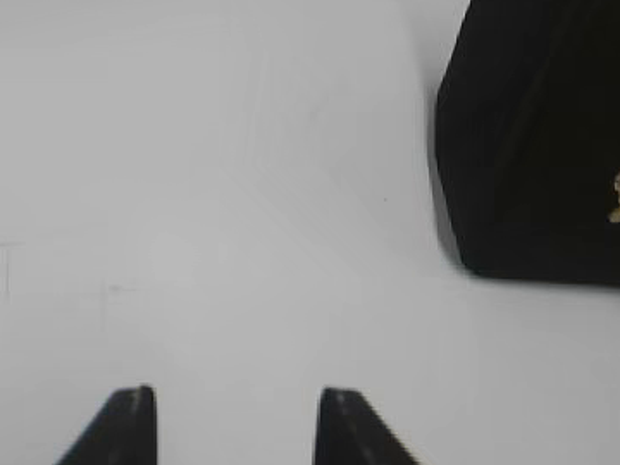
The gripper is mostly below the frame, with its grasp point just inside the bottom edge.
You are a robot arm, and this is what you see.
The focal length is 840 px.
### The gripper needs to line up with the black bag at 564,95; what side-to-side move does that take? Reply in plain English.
In the left-right direction, the black bag at 564,95 is displaced from the claw by 114 mm to the right.

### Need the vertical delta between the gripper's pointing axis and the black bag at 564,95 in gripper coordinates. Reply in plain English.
For the arm to point straight at the black bag at 564,95, its up/down shift in the gripper's own frame is 12 mm up.

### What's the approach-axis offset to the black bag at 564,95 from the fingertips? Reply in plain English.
The remaining forward travel before the fingers are even with the black bag at 564,95 is 190 mm.

